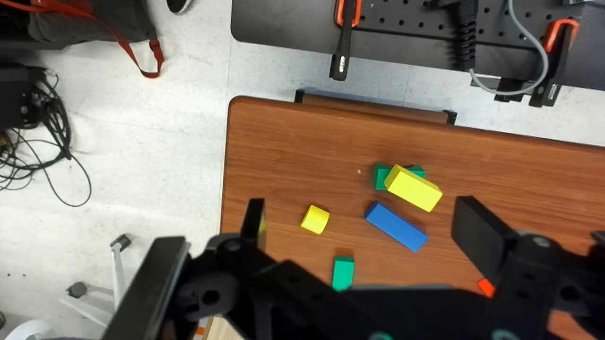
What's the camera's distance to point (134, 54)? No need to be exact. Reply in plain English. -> Point (134, 54) lies at roughly 1.3 metres from the camera.
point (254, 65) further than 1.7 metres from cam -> No
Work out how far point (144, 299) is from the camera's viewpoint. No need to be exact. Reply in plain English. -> Relative to the camera, point (144, 299) sits at a depth of 0.1 metres.
